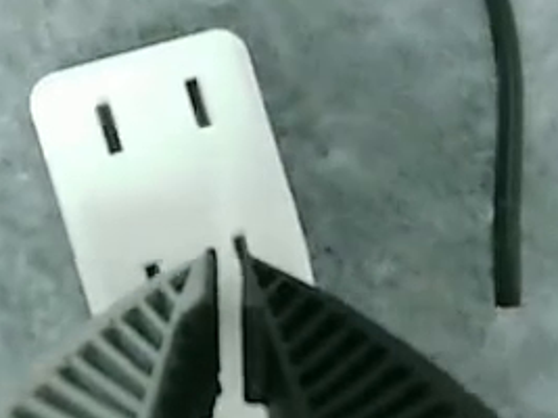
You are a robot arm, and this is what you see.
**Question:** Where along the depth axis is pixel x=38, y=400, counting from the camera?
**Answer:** 3.9 in

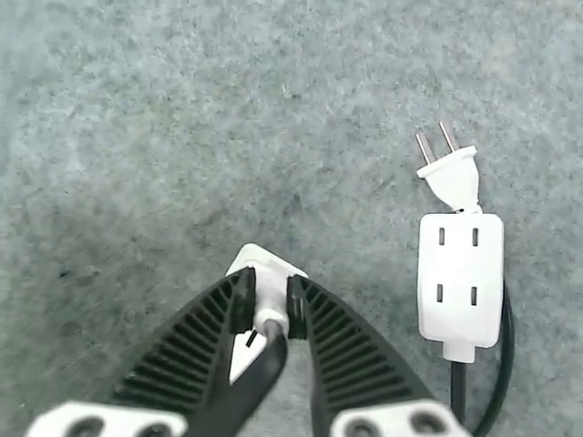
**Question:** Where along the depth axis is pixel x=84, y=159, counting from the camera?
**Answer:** 7.5 in

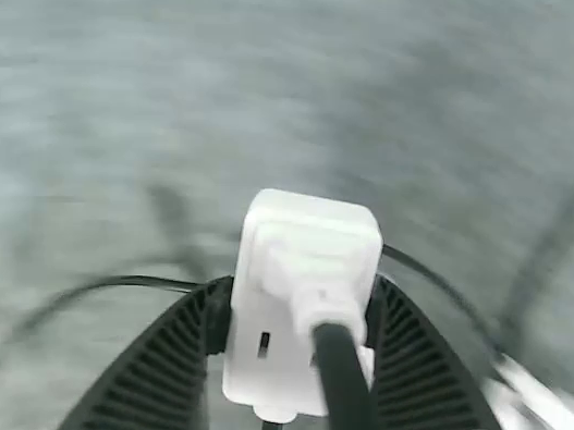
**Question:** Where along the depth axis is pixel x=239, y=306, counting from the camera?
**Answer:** 4.7 in

